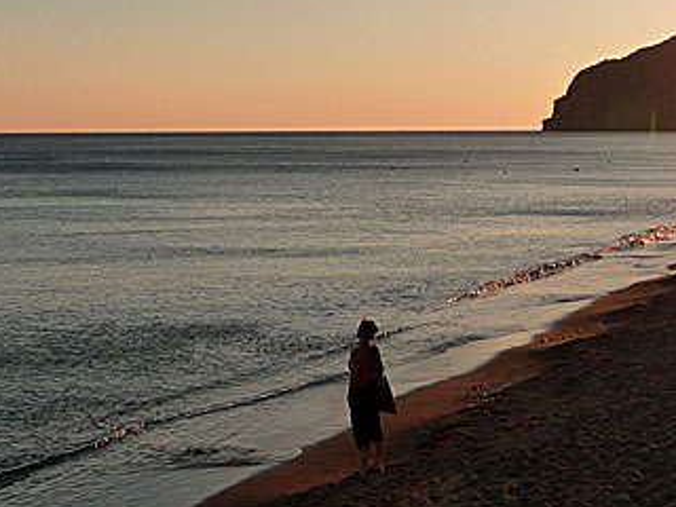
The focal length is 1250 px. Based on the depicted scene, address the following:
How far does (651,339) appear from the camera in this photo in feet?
65.7

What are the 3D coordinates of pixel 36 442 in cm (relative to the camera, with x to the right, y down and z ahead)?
(-405, 256, 1702)

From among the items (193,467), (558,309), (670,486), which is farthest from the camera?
(558,309)

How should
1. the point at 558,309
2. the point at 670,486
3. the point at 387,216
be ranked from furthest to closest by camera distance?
the point at 387,216, the point at 558,309, the point at 670,486

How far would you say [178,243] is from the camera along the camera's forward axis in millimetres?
51766

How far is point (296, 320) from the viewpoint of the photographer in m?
28.5

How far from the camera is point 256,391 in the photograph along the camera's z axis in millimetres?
20057

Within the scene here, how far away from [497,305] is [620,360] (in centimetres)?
1130

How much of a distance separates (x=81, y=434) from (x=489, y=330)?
10.4m

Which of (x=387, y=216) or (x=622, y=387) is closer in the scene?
(x=622, y=387)

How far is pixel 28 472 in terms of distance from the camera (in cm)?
1538

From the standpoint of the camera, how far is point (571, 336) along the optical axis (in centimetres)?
2226

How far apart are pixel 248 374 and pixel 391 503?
10261 millimetres

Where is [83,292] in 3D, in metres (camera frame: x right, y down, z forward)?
(-7.07, 1.12, 35.44)

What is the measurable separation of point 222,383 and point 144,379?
151cm

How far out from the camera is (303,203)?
263 ft

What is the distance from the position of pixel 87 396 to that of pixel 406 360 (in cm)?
561

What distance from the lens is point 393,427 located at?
15683mm

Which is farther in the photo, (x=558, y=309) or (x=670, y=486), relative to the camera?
(x=558, y=309)

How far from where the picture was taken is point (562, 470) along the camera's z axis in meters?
11.9

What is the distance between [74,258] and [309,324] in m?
20.5

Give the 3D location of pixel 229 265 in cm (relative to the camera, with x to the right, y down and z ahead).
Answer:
(-360, 41, 4211)
